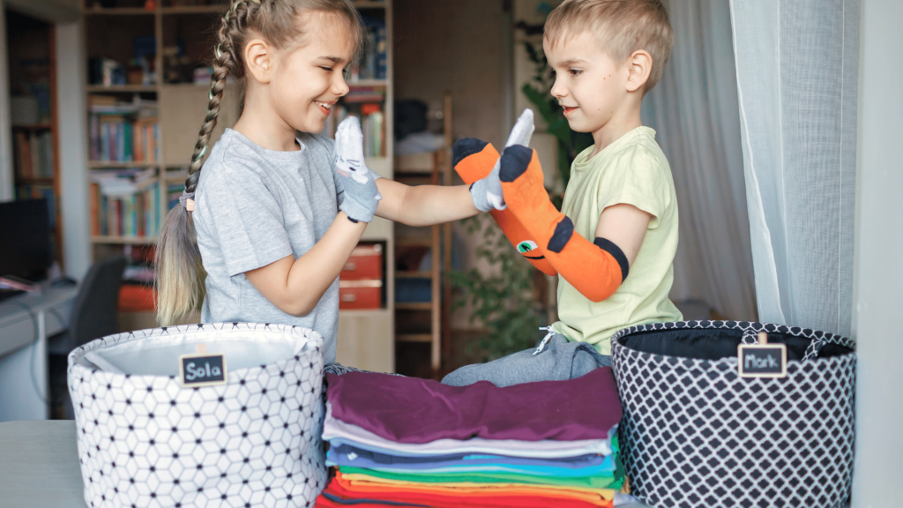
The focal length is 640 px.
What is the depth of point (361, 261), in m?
3.432
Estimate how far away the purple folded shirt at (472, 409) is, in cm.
69.3
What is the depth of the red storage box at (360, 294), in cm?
345.7
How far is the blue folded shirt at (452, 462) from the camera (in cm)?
65.2
